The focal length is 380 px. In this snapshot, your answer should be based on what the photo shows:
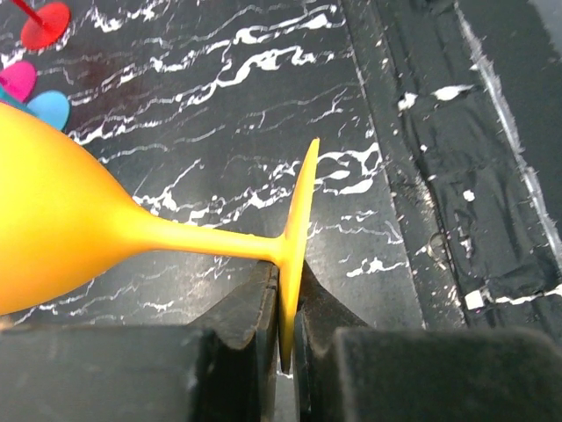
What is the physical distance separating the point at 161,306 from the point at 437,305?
8.47 inches

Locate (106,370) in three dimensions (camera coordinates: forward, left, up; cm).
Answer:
(3.1, 1.4, -1.3)

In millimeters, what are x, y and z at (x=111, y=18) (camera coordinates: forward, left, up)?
(460, 204, 231)

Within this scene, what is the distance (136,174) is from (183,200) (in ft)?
0.206

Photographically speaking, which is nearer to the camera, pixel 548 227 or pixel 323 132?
pixel 548 227

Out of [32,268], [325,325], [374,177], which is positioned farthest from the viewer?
[374,177]

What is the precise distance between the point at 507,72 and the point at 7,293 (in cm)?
34.2

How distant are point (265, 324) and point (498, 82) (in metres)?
0.301

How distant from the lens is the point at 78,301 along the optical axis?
1.114 ft

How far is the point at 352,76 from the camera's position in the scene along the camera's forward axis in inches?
13.15

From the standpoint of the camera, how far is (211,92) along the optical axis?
1.230 ft

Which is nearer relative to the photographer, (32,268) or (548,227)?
(32,268)

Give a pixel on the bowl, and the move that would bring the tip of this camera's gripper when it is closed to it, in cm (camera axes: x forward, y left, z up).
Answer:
(4, 221), offset (-4.4, 7.7, 1.6)

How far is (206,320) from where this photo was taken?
8.1 cm

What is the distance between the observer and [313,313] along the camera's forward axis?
0.085m

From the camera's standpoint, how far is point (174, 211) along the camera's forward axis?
341 millimetres

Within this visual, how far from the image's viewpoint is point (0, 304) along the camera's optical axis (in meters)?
0.119

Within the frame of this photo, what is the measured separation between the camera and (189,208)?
0.338 metres
